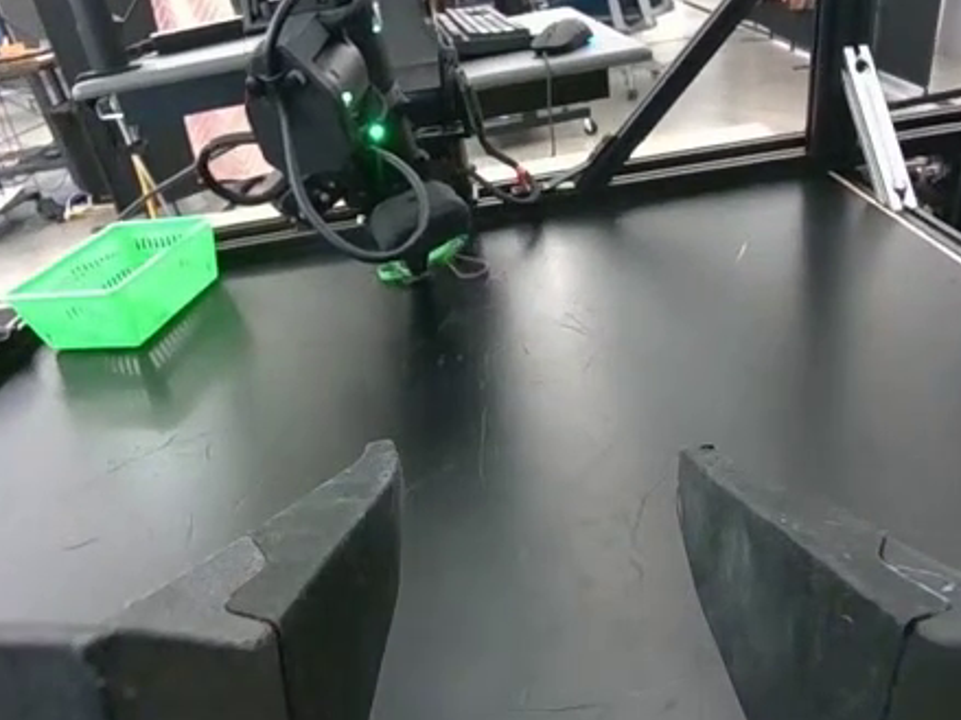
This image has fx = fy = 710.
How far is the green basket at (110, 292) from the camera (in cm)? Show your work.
Real size: about 16.1 cm
Opposite edges: (44, 339), (211, 227)
Size in the image = sqrt((211 - 44)^2 + (339 - 227)^2) = 201 px
Distance from the camera = focal length * real size / size in the image = 710 * 16.1 / 201 = 56.9 cm
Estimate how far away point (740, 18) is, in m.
0.602
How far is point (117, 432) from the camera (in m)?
0.462
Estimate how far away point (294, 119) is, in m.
0.407
